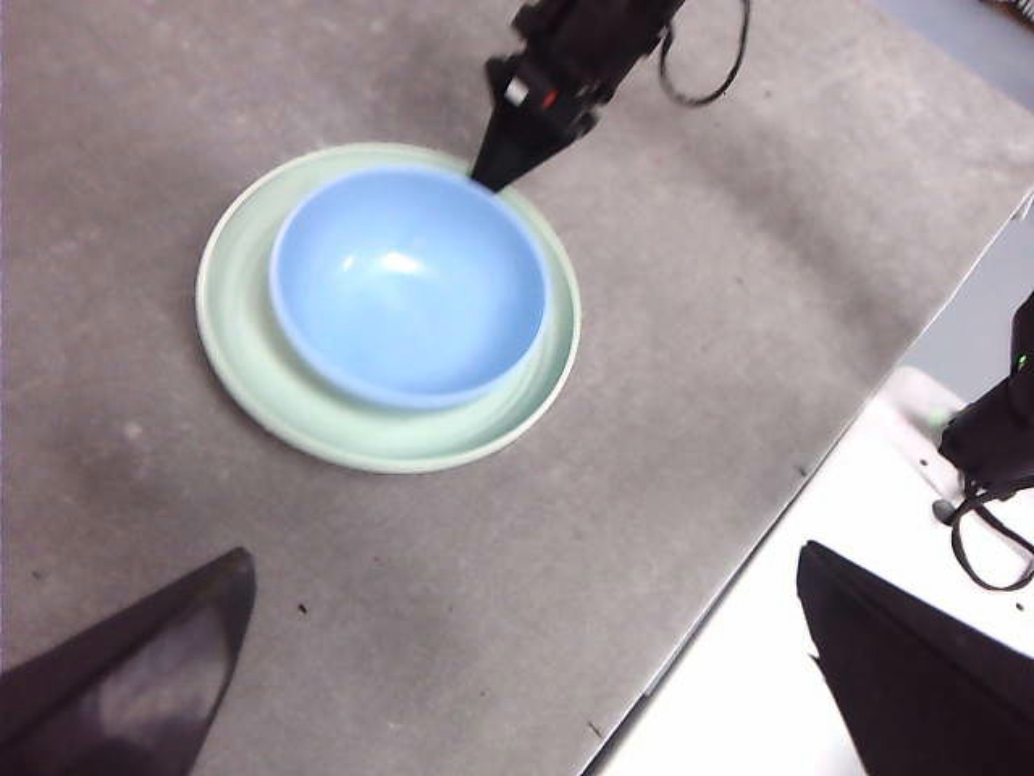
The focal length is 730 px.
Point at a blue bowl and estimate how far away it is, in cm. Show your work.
Location: (407, 278)
Endpoints: (270, 287), (546, 287)
Size in pixels = 546 - 270 = 276 px
Actual size ~ 16.1 cm
Depth = focal length * actual size / size in pixels = 730 * 16.1 / 276 = 42.6 cm
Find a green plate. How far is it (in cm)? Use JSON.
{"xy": [346, 432], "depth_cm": 40.3}
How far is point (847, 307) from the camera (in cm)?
57.7
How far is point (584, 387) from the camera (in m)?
0.476
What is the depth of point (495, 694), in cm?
36.5
